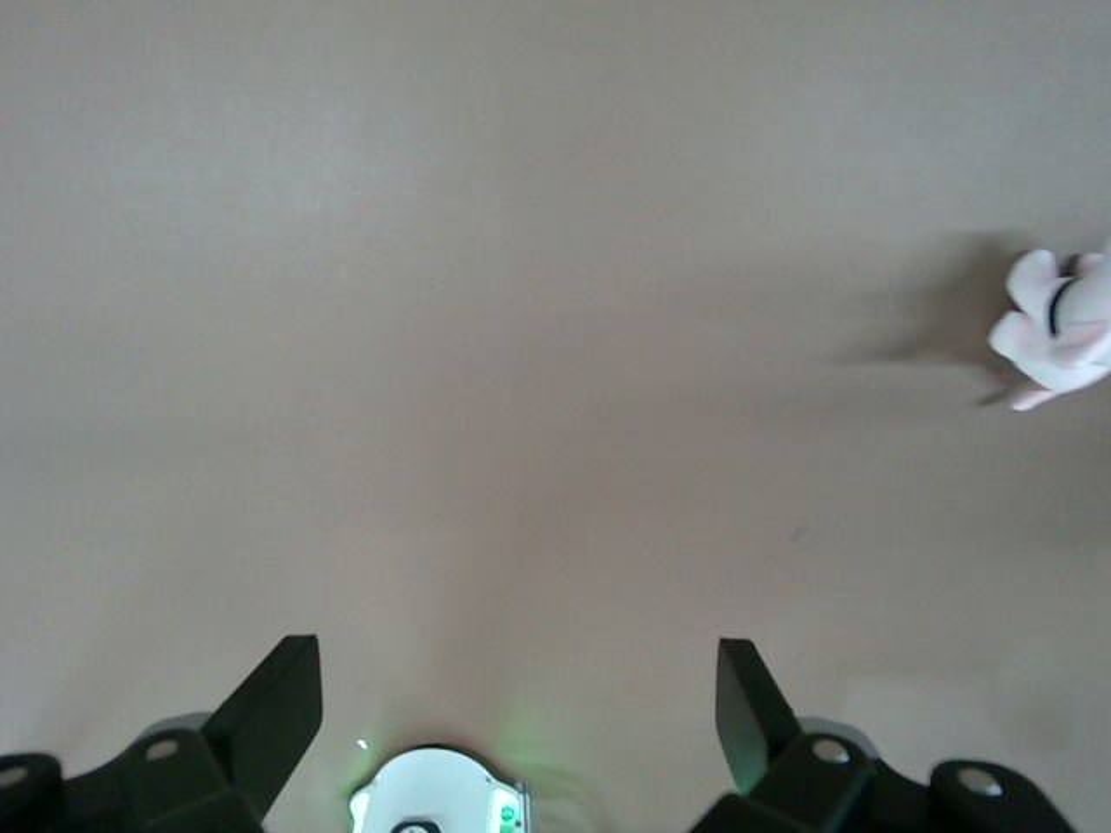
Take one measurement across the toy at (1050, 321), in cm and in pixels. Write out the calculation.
Actual span ≈ 12.8 cm
Endpoints: (1050, 252), (1050, 400)
Span in the image = 400 − 252 = 148 px
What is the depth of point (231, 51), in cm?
53.5
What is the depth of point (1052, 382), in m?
0.572
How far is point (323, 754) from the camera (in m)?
0.745
